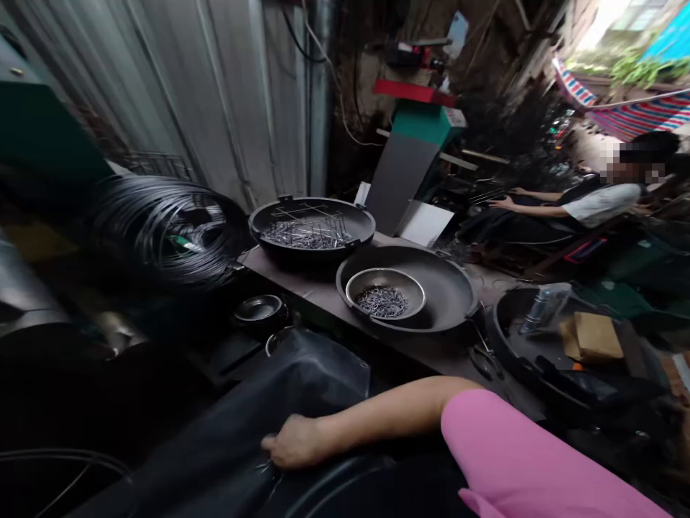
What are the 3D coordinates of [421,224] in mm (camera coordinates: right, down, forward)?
(577, -340, 1642)

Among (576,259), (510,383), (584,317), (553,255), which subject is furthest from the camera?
(553,255)

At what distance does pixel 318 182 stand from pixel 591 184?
1632 mm

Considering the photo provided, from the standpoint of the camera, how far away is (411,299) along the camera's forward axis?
643 mm

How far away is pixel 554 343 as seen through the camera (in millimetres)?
583

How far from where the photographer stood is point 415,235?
1.67 metres

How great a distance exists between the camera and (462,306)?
622 mm

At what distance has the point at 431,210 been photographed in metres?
1.59

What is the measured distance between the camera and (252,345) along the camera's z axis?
1.01 m

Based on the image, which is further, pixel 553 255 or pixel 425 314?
pixel 553 255

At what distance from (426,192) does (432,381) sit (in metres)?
1.78

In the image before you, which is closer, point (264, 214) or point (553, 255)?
point (264, 214)

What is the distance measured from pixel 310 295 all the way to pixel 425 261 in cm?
39.4

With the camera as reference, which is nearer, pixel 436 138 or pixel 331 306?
pixel 331 306

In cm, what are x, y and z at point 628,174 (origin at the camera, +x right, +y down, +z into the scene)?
(147.5, -58.9, 99.0)

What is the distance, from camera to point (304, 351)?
48.8cm

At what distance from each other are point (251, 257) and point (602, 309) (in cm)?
112.1

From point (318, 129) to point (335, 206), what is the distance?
0.89 meters

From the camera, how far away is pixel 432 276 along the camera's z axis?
28.21 inches

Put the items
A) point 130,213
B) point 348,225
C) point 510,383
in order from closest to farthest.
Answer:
point 130,213 → point 510,383 → point 348,225

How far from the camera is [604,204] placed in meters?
0.97

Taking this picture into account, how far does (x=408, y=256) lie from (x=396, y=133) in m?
1.18

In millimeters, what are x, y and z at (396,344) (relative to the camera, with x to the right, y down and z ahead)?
(137, 294, 570)
